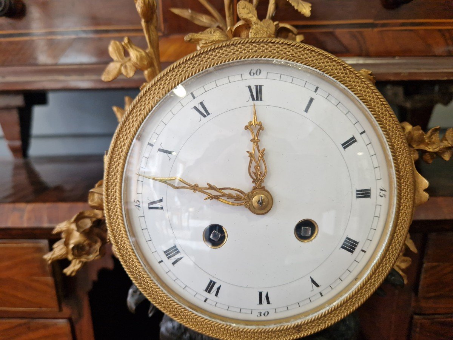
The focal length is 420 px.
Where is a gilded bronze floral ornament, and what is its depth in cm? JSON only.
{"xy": [82, 235], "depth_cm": 14.8}
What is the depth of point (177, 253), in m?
0.140
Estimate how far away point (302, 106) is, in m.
0.134
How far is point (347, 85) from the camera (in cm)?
13.3
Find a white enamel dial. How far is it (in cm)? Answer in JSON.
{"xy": [296, 179], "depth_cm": 13.8}
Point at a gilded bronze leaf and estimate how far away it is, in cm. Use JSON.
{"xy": [196, 17], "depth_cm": 15.2}
